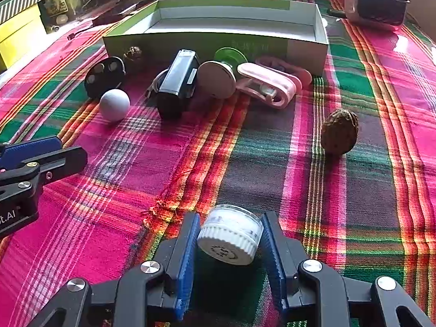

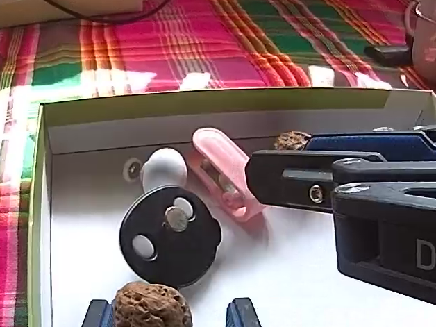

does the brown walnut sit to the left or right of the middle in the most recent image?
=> left
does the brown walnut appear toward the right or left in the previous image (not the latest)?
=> right
